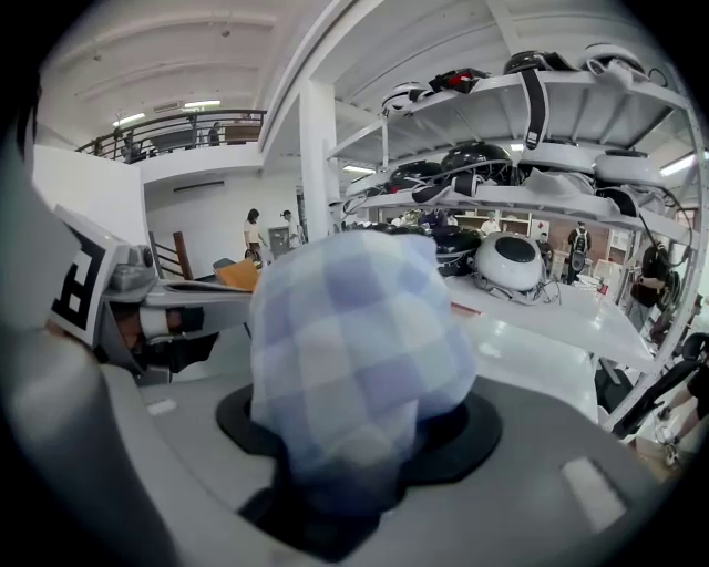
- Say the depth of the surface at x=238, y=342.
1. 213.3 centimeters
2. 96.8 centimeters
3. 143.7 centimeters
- 3.
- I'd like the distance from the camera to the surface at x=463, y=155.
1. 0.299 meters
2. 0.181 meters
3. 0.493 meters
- 3.
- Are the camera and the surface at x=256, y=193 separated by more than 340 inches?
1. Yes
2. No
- 2.
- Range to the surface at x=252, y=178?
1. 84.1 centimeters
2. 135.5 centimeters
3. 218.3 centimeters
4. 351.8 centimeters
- 4.
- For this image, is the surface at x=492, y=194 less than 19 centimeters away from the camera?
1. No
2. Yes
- 1.
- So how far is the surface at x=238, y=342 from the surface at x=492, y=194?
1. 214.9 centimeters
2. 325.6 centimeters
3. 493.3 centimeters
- 1.
